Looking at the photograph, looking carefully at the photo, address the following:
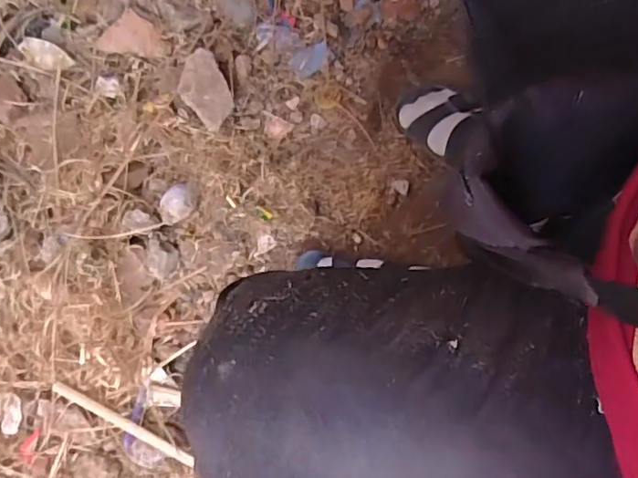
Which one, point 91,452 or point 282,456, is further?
point 91,452

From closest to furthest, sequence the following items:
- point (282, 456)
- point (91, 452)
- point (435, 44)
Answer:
point (282, 456) < point (91, 452) < point (435, 44)

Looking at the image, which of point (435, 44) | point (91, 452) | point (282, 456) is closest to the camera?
point (282, 456)

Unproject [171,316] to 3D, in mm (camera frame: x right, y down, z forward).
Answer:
(-199, 105, 757)

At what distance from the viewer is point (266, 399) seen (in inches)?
13.53

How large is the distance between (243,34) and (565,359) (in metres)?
0.652

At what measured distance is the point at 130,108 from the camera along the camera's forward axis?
0.800 meters

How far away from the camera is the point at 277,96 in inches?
32.19

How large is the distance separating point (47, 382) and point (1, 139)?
0.350 metres

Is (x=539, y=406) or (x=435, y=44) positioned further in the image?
(x=435, y=44)

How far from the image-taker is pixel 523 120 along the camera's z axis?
343 mm

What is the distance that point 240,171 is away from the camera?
2.576ft

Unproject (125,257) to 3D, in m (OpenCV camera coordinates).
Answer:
(-0.261, 0.025, 0.764)

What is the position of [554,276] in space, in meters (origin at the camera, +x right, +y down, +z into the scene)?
(0.131, 0.021, 0.298)

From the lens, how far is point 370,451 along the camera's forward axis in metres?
0.339

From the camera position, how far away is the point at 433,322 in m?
0.372

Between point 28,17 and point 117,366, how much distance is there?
1.745ft

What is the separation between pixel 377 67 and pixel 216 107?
244 millimetres

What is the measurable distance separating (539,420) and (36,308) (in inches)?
26.19

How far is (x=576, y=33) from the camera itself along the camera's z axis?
17.21 inches

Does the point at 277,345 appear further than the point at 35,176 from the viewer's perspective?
No

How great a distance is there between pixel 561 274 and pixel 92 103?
28.22 inches

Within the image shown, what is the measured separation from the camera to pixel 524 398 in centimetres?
35.1
